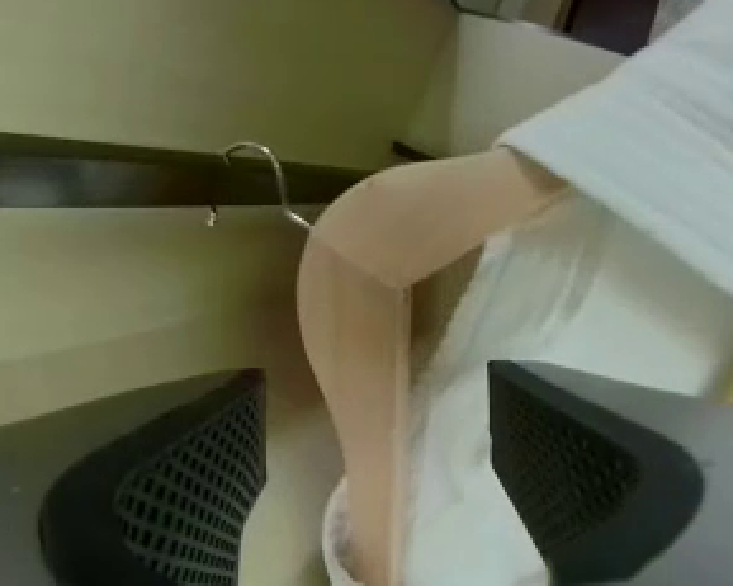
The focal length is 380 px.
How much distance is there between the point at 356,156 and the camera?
55.8cm

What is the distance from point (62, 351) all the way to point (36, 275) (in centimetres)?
9.8

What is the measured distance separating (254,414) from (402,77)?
0.56 metres

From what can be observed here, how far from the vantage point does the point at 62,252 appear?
299 millimetres

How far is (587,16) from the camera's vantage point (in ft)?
3.12

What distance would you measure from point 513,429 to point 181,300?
447mm

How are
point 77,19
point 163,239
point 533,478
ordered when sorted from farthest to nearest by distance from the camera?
point 163,239
point 77,19
point 533,478

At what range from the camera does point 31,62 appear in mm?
186

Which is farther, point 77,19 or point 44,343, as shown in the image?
point 44,343

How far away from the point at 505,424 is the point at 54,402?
15.58 inches

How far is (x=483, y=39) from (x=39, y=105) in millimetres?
649

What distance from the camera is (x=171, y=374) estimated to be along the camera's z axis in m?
0.42

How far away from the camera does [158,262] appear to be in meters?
0.39

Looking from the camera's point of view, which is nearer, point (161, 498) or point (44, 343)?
point (161, 498)

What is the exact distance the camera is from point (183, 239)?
15.93 inches

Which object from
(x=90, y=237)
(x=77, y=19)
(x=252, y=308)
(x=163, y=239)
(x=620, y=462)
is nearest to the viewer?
(x=620, y=462)

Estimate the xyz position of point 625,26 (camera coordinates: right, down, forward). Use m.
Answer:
(0.875, -0.827, 0.897)

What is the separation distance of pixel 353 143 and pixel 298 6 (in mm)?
236

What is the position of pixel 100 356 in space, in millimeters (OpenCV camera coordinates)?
(-282, 82, 380)

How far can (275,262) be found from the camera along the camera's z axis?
559 mm

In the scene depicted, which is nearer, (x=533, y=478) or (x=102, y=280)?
(x=533, y=478)

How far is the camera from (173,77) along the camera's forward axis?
10.87 inches

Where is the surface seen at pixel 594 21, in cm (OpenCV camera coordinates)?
(79.0, -87.3, 94.4)
